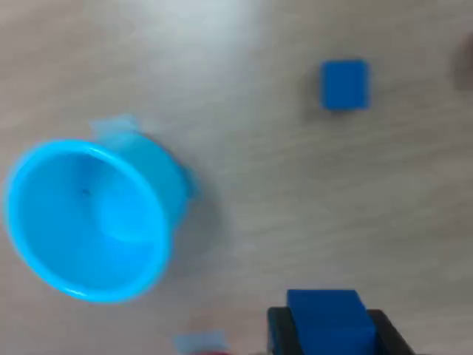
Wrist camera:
The light blue cup at 88,221 has a width of 0.102 m.
